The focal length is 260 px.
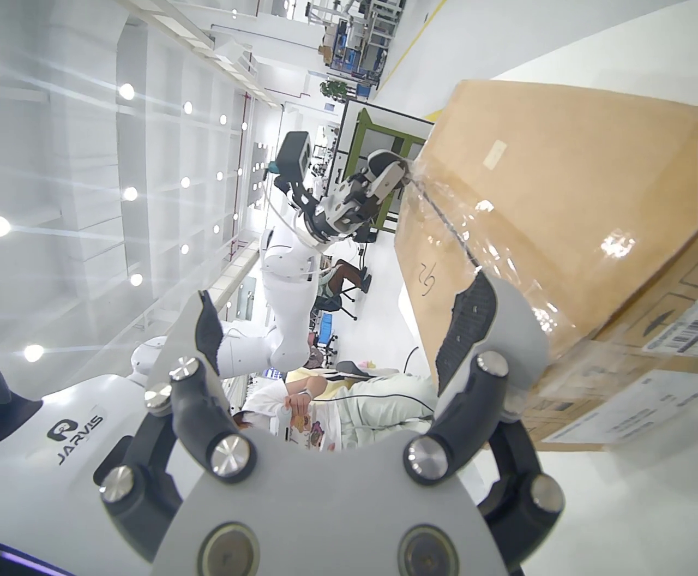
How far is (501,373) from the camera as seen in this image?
0.228 feet

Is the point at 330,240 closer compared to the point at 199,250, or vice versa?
the point at 330,240

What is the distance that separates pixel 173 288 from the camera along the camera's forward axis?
5434mm

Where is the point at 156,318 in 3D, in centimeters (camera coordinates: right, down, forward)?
(-359.1, 83.4, 511.3)

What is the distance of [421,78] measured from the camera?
2881mm

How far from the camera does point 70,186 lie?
10.983 ft

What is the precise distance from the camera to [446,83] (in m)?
2.194

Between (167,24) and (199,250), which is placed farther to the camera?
(199,250)

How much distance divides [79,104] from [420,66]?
4.462m

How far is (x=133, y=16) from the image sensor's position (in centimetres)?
347.5

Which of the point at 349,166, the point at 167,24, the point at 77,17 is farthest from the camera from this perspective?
the point at 167,24

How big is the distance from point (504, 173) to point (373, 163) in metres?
0.194

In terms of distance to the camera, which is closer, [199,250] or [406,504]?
[406,504]

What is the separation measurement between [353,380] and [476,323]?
1.142 metres

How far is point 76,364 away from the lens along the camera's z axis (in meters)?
3.789

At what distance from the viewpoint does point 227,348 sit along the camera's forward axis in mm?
615

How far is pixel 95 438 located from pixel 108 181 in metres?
5.033

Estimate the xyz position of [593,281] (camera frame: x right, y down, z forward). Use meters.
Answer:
(0.122, 0.002, 0.114)

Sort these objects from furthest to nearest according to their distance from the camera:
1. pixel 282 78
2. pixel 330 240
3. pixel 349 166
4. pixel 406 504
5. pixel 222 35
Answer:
1. pixel 282 78
2. pixel 222 35
3. pixel 349 166
4. pixel 330 240
5. pixel 406 504

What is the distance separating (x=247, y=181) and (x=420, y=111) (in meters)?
5.201

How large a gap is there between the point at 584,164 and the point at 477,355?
13.6 centimetres

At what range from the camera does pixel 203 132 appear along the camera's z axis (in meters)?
5.349

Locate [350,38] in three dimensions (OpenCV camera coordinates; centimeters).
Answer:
(26.9, -449.9, 468.1)
